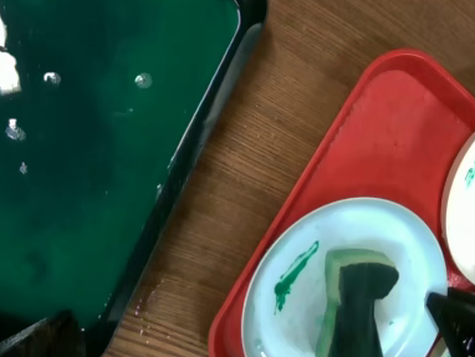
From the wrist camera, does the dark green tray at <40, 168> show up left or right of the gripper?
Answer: Left, no doubt.
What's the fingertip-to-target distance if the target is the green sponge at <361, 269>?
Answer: 21.9 centimetres from the fingertips.
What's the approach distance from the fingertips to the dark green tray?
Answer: Approximately 16.1 centimetres.
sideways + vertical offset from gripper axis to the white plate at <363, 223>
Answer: Go 6.4 centimetres right and 10.0 centimetres down.
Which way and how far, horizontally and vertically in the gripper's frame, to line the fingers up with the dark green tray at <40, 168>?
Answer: Move 15.4 centimetres left and 2.8 centimetres down.
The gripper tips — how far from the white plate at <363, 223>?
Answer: 24.6 centimetres in a straight line.
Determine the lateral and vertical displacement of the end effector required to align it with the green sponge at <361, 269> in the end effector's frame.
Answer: Shift 5.7 centimetres right and 11.7 centimetres down.
